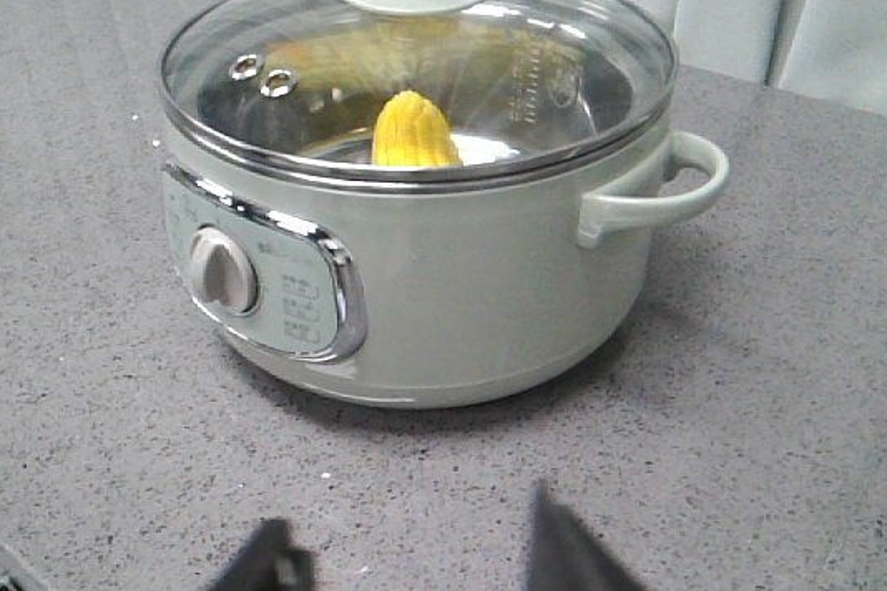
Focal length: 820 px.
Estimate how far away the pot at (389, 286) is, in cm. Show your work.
Actual size: about 23.2 cm
Opposite edges: (165, 189), (721, 189)
Size in the image = 721 - 165 = 556 px
Depth = focal length * actual size / size in the image = 820 * 23.2 / 556 = 34.2 cm
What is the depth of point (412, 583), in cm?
33.5
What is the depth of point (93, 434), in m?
0.403
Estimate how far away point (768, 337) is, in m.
0.445
